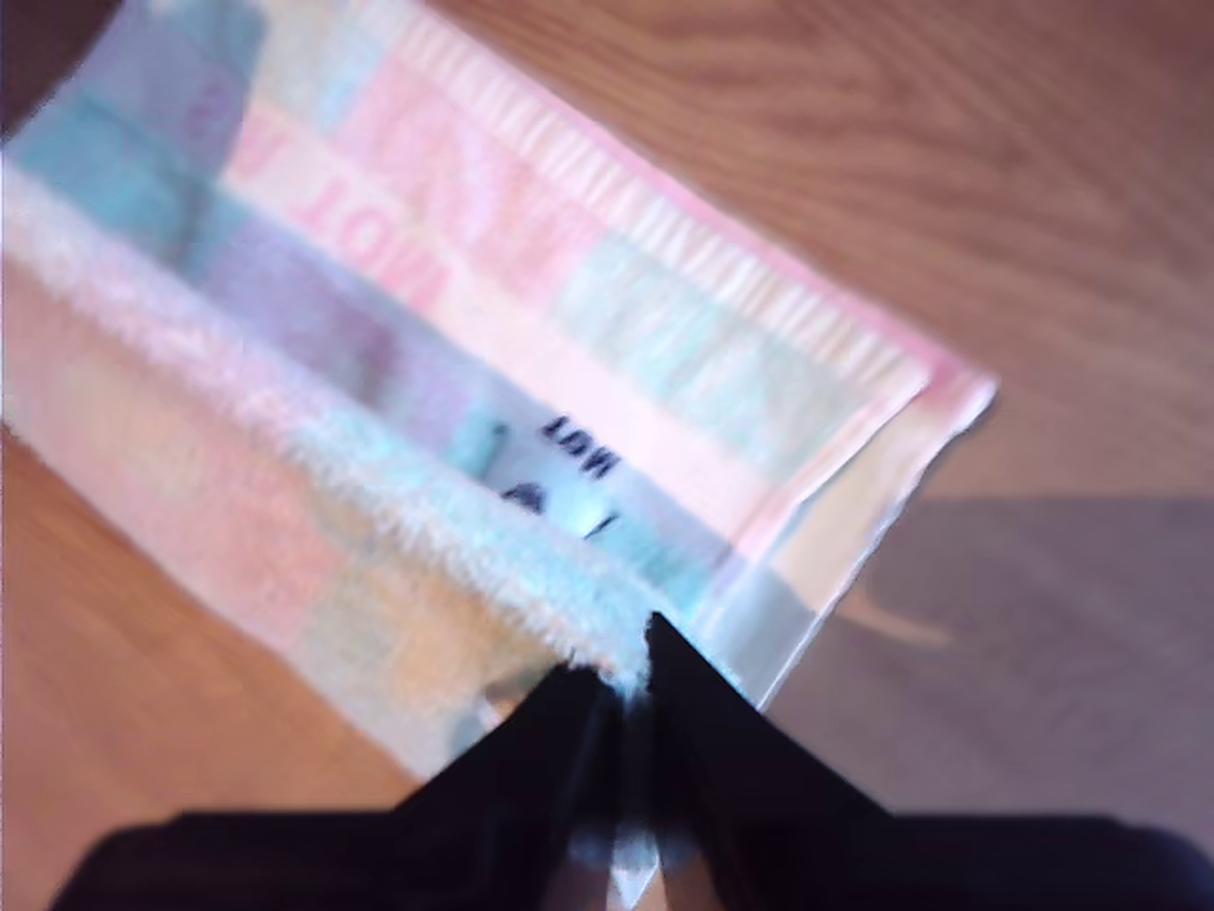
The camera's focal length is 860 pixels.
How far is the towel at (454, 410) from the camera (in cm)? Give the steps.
True span ≈ 24.6 cm
Edges: (22, 125), (807, 643)
Apparent span = √((807 − 22)² + (643 − 125)²) = 941 px
Depth = focal length × true span ÷ apparent span = 860 × 24.6 ÷ 941 = 22.5 cm
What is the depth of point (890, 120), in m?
0.208
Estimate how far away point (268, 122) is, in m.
0.223
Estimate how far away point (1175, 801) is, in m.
0.179
